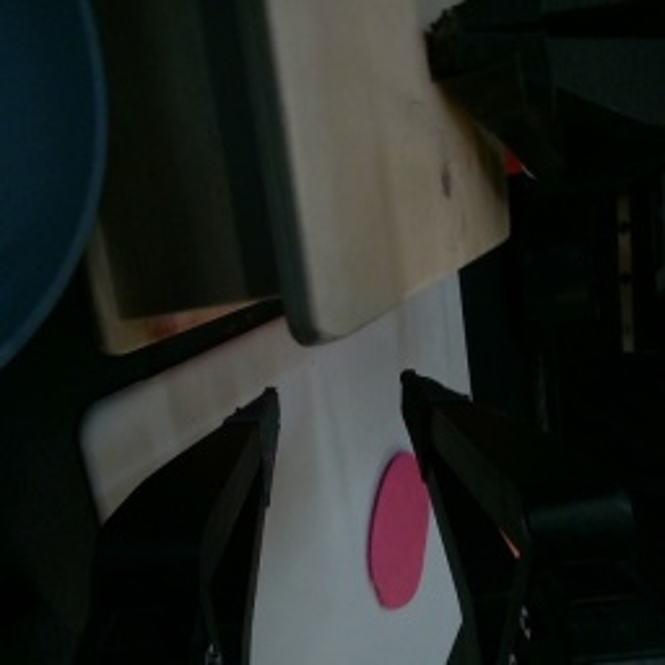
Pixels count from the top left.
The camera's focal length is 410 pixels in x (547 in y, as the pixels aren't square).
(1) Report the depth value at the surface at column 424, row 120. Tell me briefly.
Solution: Approximately 118 mm.
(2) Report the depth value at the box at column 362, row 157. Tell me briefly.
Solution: Approximately 94 mm.
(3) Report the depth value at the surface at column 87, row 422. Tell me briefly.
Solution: Approximately 138 mm.
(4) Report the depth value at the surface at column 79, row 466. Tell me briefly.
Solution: Approximately 138 mm.
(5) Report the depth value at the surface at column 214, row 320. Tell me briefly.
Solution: Approximately 179 mm.
